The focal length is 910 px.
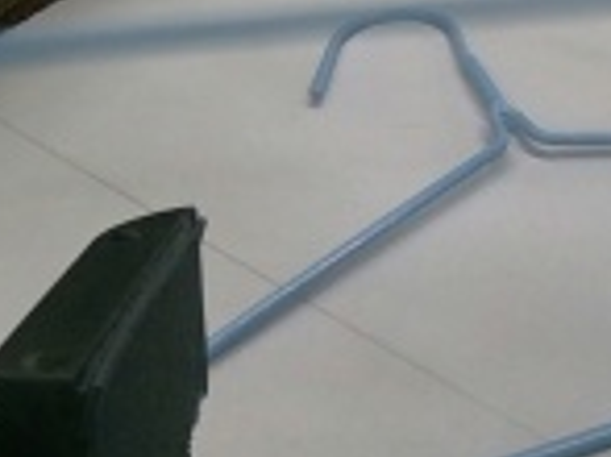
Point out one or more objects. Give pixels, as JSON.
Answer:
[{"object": "lifted hanger", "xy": [342, 10]}]

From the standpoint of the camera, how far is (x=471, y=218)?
0.852ft

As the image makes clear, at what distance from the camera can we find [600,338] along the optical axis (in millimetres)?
222

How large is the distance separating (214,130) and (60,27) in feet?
0.358

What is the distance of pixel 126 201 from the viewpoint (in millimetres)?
294

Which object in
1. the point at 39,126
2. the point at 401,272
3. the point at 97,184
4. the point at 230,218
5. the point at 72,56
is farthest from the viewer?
the point at 72,56

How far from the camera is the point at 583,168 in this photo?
0.267 meters

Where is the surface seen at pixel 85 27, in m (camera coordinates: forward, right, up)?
(0.378, -0.089, 0.082)

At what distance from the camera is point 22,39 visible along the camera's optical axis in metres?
0.378

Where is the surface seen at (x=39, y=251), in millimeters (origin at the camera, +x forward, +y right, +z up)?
(284, -80, -7)

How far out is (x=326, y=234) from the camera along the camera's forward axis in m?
0.266

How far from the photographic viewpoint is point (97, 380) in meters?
0.072

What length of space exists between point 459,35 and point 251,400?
0.536 ft

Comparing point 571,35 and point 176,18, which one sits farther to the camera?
point 176,18

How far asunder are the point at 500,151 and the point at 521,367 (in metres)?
0.081

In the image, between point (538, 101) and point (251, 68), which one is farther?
point (251, 68)

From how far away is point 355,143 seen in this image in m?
0.294

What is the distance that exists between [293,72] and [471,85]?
66 millimetres
